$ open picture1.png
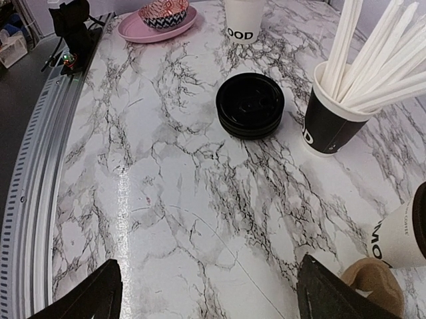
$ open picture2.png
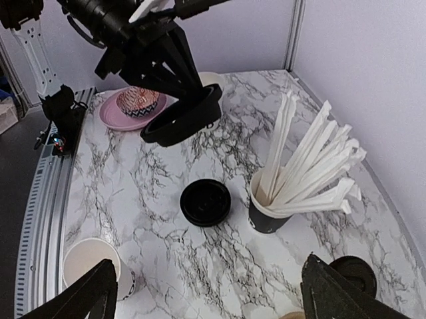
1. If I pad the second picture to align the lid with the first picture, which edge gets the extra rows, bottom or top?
bottom
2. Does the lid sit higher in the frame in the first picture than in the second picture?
yes
